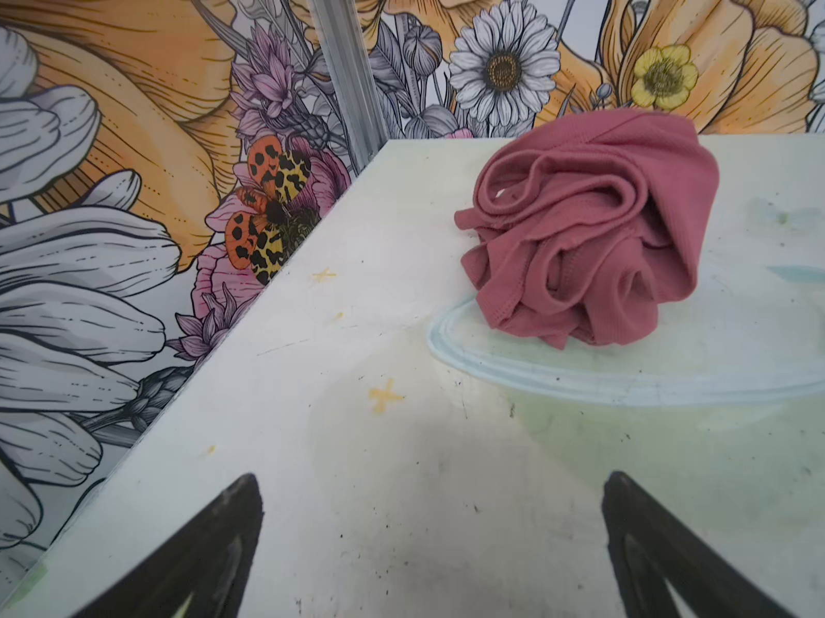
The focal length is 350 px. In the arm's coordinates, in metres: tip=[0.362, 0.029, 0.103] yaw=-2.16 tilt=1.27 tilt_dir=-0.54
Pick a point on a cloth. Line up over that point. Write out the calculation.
Cloth: pixel (588, 213)
Going straight down, the gripper lands at: (464, 570)
Offset right in the picture ≈ 0.082 m
Offset up in the picture ≈ 0.121 m
Picture right, in the arm's axes = (cos(yaw), sin(yaw)) = (cos(-2.16), sin(-2.16)) = (-0.556, -0.831)
Picture up, in the arm's axes = (-sin(yaw), cos(yaw)) = (0.831, -0.556)
Move = offset right * picture right + offset up * picture up = 0.082 * (-0.556, -0.831) + 0.121 * (0.831, -0.556) = (0.055, -0.135) m
Goal = tip + move = (0.362, 0.029) + (0.055, -0.135) = (0.417, -0.106) m
Length of the move = sqrt(0.055^2 + (-0.135)^2) = 0.146 m
Lined up to begin with (within 0.02 m)? 0.146 >= 0.02, so no
